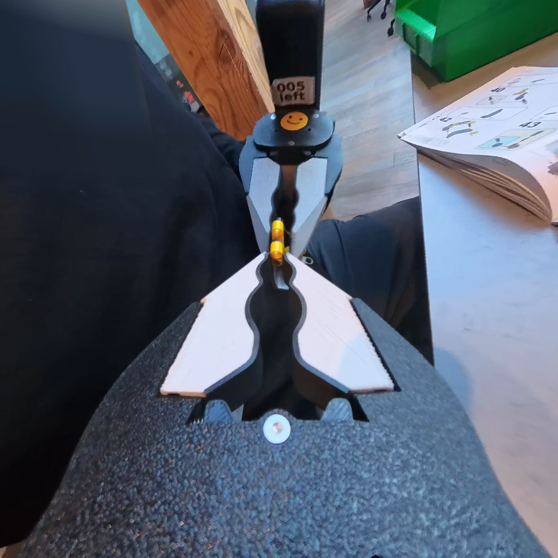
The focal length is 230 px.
[request] How far does pixel column 475, row 255 lie from the point of view of this shot? Use millimeters. Just the number.
[reply] 165
[request] From the camera's point of view, is pixel column 304, row 196 or pixel column 79, row 357 farther away?
[reply] pixel column 304, row 196
[request] From the camera, how far is pixel column 547, row 4? Use millimeters. Just the number.
[reply] 237
[request] Can you tell how far pixel column 141, row 364 is from the camera? Use millimeters. Just the number.
[reply] 70
[request] How far into the scene is pixel column 321, row 99, counting from the camera? Use millimeters. Just the number.
[reply] 2229
[request] How much distance lies between pixel column 141, row 364 and pixel column 547, row 4, point to point? Use millimeters. Just the number.
[reply] 466
[request] how far is it pixel column 79, row 357 to pixel column 475, row 255
Use millimeters. Just the number.
[reply] 265
[request] How far does pixel column 304, row 196 sit from pixel column 454, row 359? Use millimeters. Just the number.
[reply] 150
